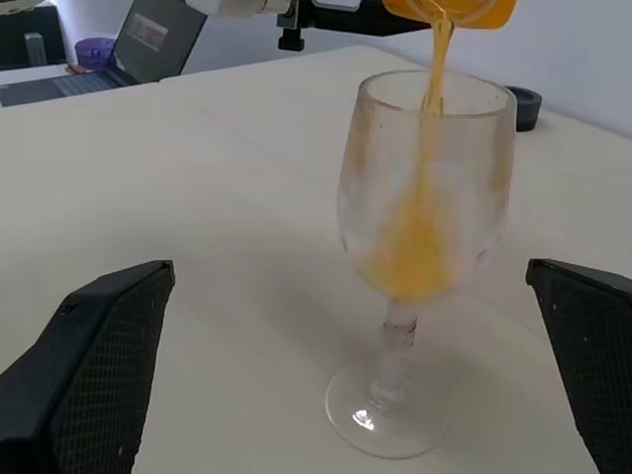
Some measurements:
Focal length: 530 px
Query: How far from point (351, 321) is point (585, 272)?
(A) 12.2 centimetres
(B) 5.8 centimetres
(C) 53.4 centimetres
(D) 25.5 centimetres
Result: D
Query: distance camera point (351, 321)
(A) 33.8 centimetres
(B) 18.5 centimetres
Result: A
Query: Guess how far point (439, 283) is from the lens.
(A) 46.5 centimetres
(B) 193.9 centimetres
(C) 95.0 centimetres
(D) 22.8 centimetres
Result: D
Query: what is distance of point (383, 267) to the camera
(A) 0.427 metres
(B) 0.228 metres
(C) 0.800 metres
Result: B
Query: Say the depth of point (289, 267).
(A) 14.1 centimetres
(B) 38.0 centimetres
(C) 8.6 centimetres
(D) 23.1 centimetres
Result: B
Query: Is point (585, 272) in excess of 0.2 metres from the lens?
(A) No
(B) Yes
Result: A
